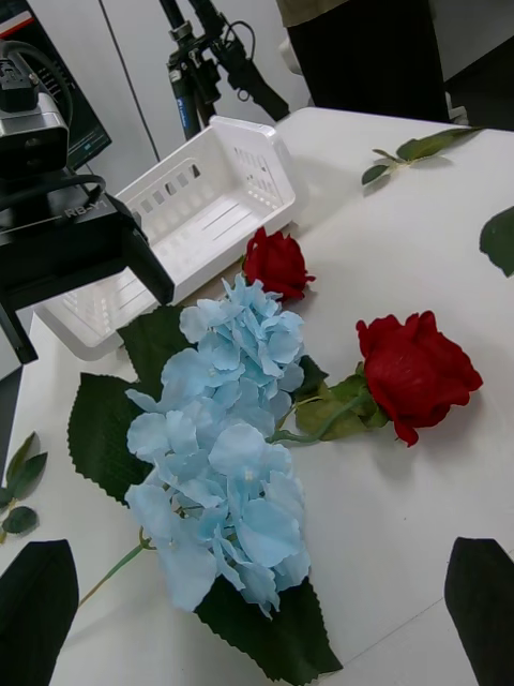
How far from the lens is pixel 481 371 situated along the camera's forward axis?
11.67 inches

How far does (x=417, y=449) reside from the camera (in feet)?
0.93

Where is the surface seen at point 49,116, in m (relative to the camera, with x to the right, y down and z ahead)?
(-0.116, -0.131, 0.239)

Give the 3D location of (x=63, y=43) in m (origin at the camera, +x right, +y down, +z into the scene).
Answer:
(-0.782, -1.253, 1.731)

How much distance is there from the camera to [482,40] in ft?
7.34

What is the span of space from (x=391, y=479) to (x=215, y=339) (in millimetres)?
168

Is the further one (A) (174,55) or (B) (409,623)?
(A) (174,55)

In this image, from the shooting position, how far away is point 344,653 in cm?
22.6

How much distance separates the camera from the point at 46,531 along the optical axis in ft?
1.34

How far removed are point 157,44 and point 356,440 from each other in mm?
2110

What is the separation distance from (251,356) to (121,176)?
202.9cm

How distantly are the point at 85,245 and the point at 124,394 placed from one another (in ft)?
0.37

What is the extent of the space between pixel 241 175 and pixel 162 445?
1.832 feet

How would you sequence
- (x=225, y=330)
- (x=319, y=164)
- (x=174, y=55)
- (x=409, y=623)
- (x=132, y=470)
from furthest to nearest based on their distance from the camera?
(x=174, y=55) > (x=319, y=164) > (x=225, y=330) > (x=132, y=470) > (x=409, y=623)

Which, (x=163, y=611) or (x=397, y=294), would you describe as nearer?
(x=163, y=611)

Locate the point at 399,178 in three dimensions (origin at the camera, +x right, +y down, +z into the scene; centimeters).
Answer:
(18.5, -20.7, 52.3)

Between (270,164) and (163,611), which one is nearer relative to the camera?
(163,611)

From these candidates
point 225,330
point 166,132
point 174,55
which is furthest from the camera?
point 166,132

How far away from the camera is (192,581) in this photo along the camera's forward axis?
0.20m

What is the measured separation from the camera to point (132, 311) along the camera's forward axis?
2.032 ft

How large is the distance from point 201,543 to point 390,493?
127mm

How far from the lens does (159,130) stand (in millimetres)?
2016

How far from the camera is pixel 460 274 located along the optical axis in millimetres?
367
